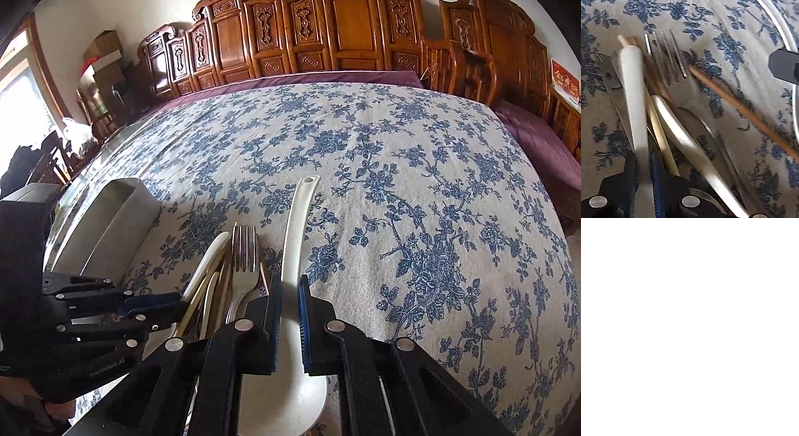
**Question:** Could you estimate how far the spoon at 635,87 is from the camera (cm)?
**Answer:** 13.5 cm

**Question:** How far back from the lens is pixel 705,175 (cm)?
**Answer:** 13.2 cm

**Question:** From the camera, how far is pixel 677,46 (cm)?
**Answer:** 17.6 cm

**Question:** Work out whether pixel 738,110 or pixel 739,197 is the more distant one.
**Answer:** pixel 738,110

**Question:** Give the depth of pixel 713,160 relative to the camera. Measure in cm.
**Answer:** 14.6 cm

